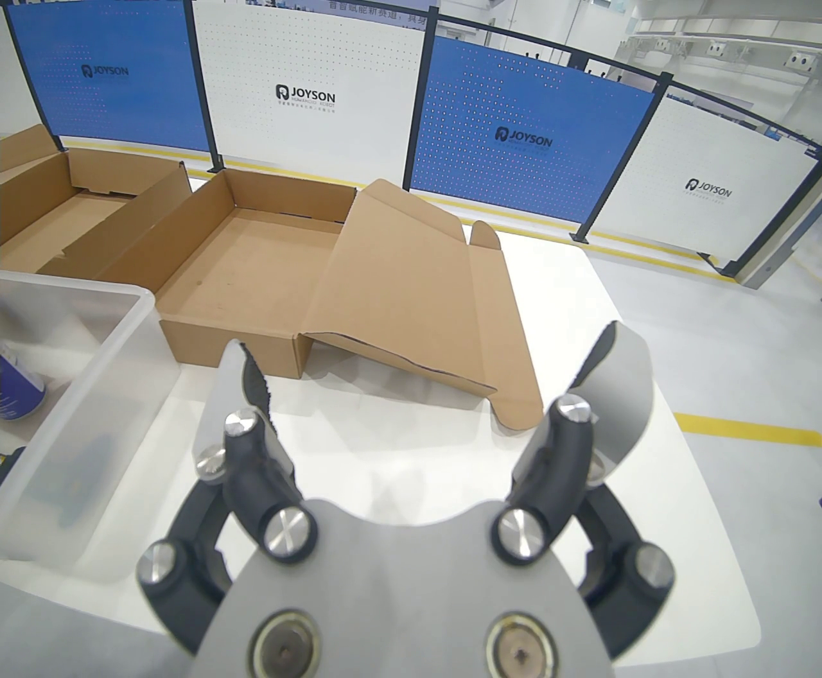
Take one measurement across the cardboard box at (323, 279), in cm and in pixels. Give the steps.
Actual size ≈ 48.1 cm
Endpoints: (137, 241), (519, 319)
Size in the image = √((519 − 137)² + (319 − 241)²) = 390 px
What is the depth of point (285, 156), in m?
2.296
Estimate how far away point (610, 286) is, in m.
2.008
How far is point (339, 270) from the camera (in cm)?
34.1
